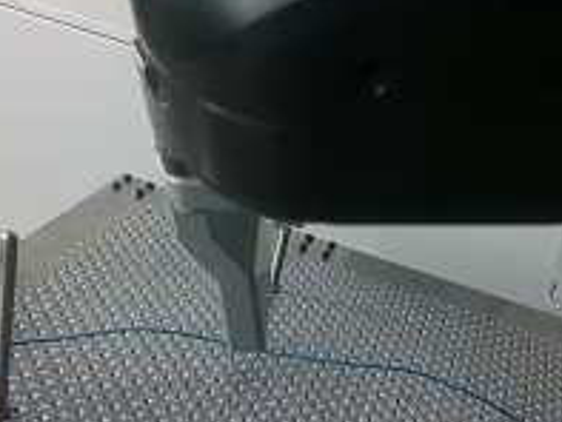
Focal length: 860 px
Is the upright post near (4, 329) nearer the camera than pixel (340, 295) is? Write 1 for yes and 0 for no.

1

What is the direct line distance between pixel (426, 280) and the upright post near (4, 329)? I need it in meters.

0.538 m or so.

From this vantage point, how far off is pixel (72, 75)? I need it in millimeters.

About 1617 mm.

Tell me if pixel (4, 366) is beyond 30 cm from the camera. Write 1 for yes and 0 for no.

1

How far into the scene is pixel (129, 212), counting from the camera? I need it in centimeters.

Estimated at 103.4 cm.

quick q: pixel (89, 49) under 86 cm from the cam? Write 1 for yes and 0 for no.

0

